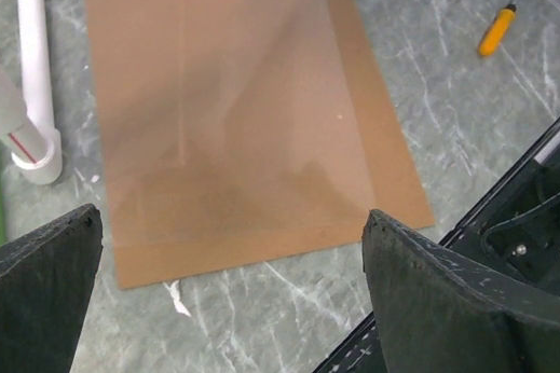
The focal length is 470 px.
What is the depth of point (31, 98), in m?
0.42
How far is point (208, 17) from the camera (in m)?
0.51
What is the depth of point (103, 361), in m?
0.38
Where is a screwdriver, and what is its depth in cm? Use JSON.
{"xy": [502, 23], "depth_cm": 55.6}
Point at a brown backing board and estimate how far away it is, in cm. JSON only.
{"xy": [257, 157], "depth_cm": 45.8}
